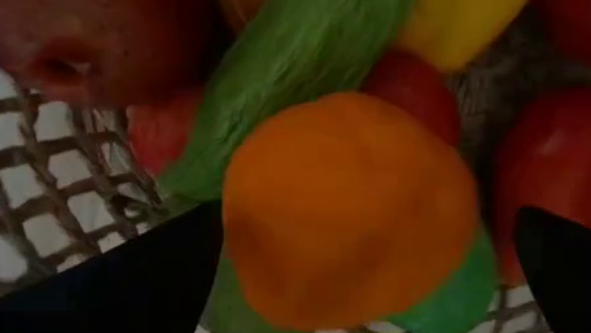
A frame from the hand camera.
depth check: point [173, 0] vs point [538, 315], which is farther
The more distant is point [538, 315].
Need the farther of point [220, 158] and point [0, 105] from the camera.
It's point [0, 105].
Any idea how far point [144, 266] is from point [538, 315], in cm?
It's about 22.3 cm.
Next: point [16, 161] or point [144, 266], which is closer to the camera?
Point [144, 266] is closest.
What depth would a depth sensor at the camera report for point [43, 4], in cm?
Point [43, 4] sits about 13.0 cm away.
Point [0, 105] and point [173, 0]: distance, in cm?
They're about 9.1 cm apart.
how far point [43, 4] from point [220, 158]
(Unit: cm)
6.9 cm
